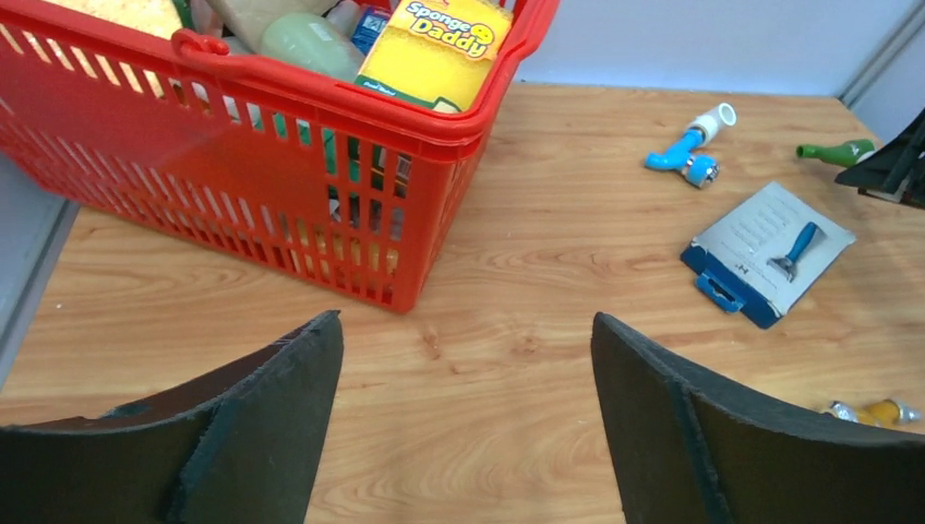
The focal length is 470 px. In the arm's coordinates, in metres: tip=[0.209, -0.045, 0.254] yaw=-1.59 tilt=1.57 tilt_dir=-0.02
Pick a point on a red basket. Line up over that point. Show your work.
Red basket: pixel (175, 158)
Where the gripper would land: (422, 504)
Offset right in the picture: about -0.195 m
Offset up in the picture: about 0.186 m
Picture right, in the arm's axes = (cos(yaw), sin(yaw)) = (cos(-1.59), sin(-1.59)) = (-0.019, -1.000)
Picture up, in the arm's axes = (-sin(yaw), cos(yaw)) = (1.000, -0.019)
Move = offset right * picture right + offset up * picture up = -0.195 * (-0.019, -1.000) + 0.186 * (1.000, -0.019) = (0.190, 0.191) m
Target = tip + move = (0.209, -0.045) + (0.190, 0.191) = (0.399, 0.146) m
Distance to move = sqrt(0.190^2 + 0.191^2) = 0.269 m
Lined up before moving (within 0.02 m)? 0.269 >= 0.02, so no
